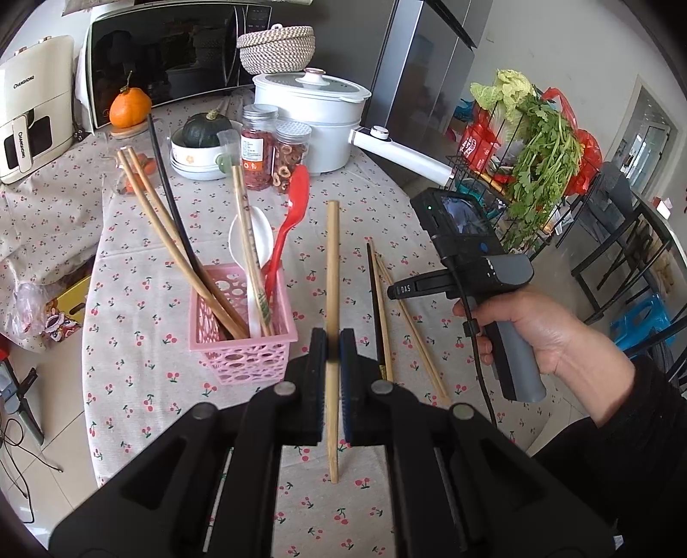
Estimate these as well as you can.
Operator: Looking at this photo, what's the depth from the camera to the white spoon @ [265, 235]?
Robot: 19.8 centimeters.
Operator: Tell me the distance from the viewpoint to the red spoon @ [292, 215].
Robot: 19.0 centimeters.
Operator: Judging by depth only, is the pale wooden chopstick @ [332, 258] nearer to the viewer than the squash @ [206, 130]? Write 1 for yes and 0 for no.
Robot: 1
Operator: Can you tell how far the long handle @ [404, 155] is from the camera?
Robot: 44.3 centimeters.
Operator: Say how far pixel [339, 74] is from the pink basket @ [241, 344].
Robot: 76.0 centimeters.
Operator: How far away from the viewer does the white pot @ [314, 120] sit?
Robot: 39.9 centimeters.
